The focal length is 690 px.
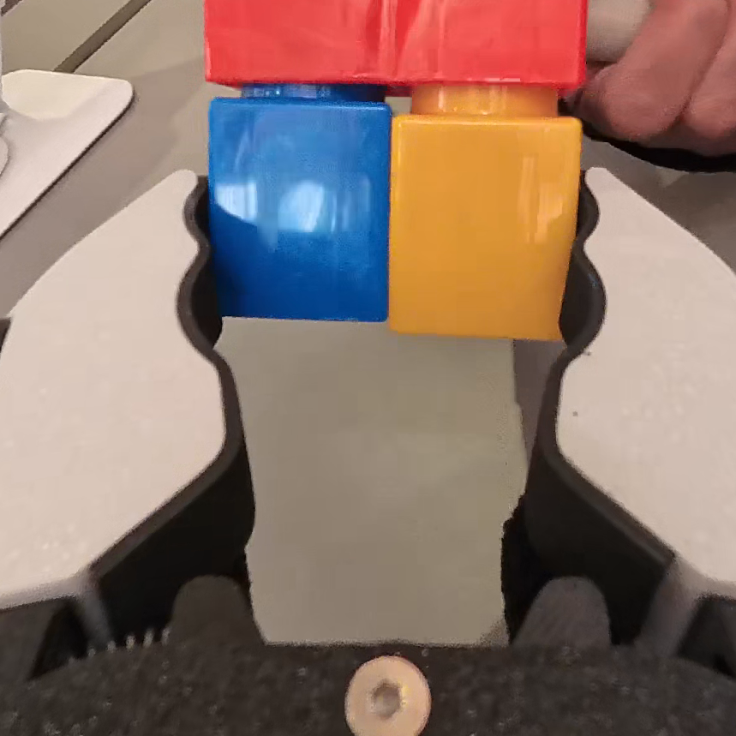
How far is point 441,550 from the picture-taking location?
0.229 m

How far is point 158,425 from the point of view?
7.9 centimetres

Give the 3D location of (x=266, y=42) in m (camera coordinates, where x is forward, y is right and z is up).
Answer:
(0.105, -0.017, 0.054)

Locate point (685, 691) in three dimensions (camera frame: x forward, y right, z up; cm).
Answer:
(5.5, 2.3, -2.2)

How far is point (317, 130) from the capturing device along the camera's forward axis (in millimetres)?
109

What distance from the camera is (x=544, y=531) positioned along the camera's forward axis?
7.9cm

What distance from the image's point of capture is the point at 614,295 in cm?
9.1

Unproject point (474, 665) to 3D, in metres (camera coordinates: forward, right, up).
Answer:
(0.057, 0.008, -0.021)

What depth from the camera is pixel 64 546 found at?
69 mm

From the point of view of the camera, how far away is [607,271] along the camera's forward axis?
0.312 ft

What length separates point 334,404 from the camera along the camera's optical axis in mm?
268

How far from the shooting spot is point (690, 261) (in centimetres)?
9.6
